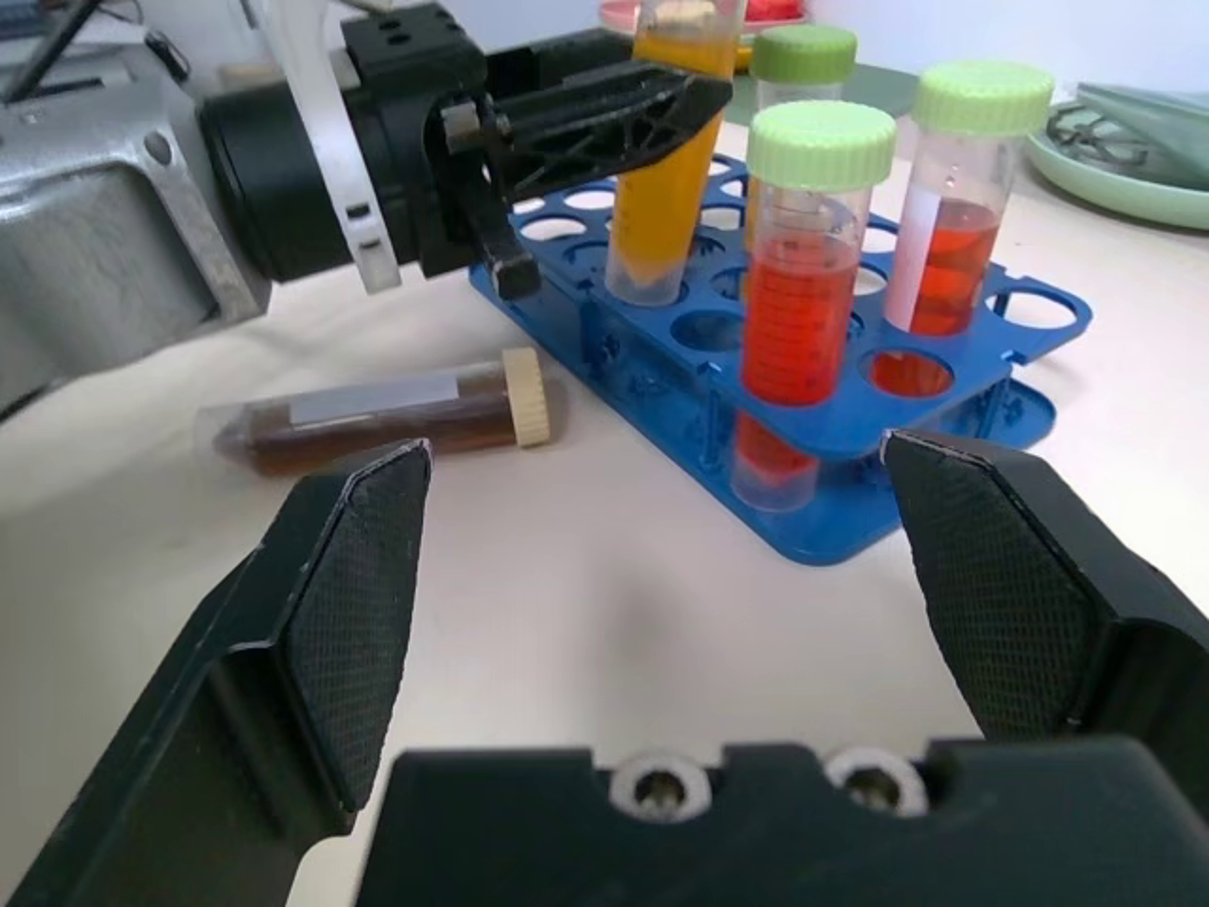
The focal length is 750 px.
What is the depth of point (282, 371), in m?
0.322
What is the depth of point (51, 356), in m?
0.175
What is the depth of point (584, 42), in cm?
22.1
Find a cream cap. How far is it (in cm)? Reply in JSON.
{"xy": [527, 397], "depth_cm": 25.4}
